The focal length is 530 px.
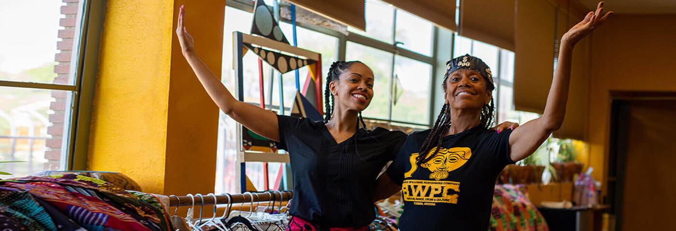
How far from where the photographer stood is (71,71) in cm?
238

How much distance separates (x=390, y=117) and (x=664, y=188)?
5.13m

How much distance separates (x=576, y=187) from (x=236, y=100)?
5267mm

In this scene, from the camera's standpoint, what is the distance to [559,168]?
245 inches

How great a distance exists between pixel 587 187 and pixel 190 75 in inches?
195

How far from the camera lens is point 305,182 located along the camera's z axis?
1778 mm

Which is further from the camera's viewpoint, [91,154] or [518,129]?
[91,154]

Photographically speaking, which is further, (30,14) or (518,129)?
(30,14)

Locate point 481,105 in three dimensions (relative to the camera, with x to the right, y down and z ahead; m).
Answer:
(0.47, -0.03, 1.72)

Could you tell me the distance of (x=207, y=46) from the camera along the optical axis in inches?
100

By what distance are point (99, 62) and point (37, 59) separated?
0.84ft

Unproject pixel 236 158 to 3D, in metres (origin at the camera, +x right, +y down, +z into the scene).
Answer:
(-0.49, 0.21, 2.55)

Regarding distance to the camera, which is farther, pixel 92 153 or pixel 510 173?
pixel 510 173

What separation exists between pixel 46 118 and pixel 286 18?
1.45 metres

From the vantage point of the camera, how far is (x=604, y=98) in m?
6.96

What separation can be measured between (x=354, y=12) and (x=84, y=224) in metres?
2.26

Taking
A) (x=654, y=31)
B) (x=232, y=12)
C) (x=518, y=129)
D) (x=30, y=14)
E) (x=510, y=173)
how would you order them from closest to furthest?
(x=518, y=129) < (x=30, y=14) < (x=232, y=12) < (x=510, y=173) < (x=654, y=31)

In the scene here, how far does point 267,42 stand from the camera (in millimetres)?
2723

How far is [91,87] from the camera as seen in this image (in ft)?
7.98

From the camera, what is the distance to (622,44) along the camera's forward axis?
6883mm

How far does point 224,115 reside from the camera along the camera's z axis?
3.05m

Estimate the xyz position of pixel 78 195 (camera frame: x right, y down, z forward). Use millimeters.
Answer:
(-667, 206, 1354)

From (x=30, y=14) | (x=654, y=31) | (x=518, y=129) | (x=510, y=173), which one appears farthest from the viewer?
(x=654, y=31)
